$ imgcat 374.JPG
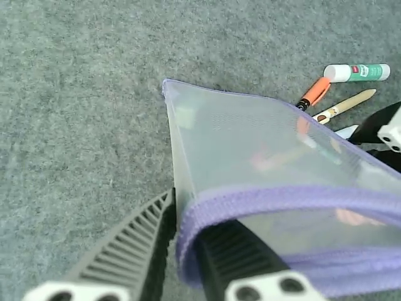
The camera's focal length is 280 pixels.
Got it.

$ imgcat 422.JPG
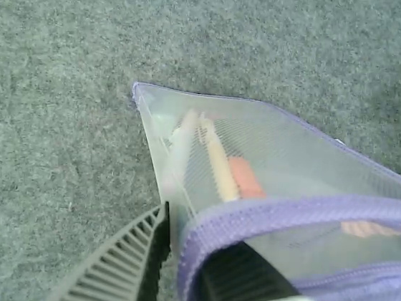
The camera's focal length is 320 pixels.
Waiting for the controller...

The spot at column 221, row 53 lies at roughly 31 centimeters from the camera.
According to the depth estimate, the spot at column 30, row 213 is 24 centimeters from the camera.
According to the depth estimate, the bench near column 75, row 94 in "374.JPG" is 26 centimeters from the camera.
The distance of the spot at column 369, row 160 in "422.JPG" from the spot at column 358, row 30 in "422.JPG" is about 15 centimeters.
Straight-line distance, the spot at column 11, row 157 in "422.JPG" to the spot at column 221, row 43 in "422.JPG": 21 centimeters.
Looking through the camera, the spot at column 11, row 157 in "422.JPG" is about 24 centimeters away.
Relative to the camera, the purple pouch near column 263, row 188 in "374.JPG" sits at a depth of 11 centimeters.
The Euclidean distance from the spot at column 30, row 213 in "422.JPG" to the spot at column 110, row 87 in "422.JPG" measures 12 centimeters.
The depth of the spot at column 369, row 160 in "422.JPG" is 35 centimeters.
